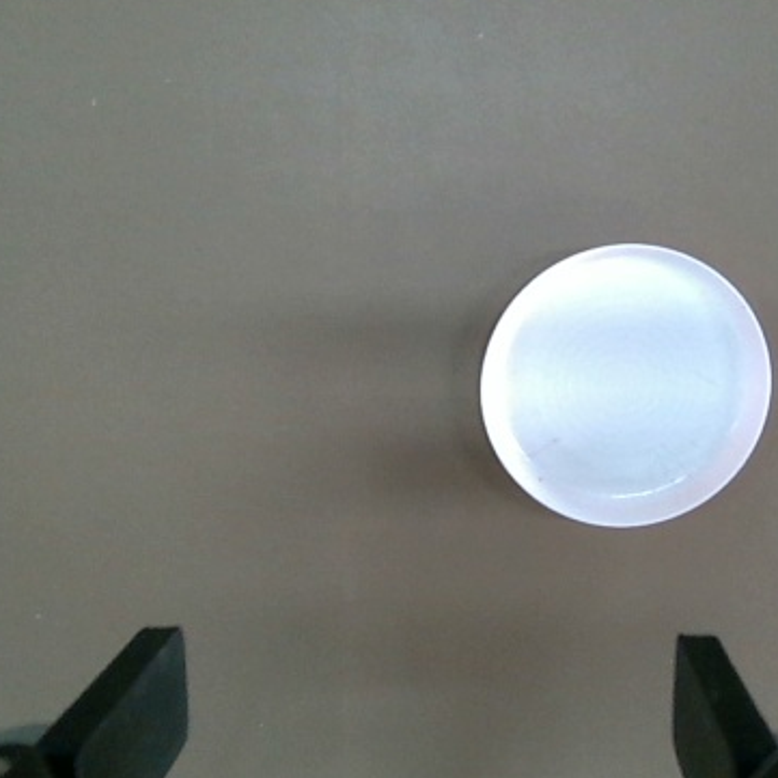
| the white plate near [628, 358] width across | 18 centimeters |
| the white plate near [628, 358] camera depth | 55 centimeters |
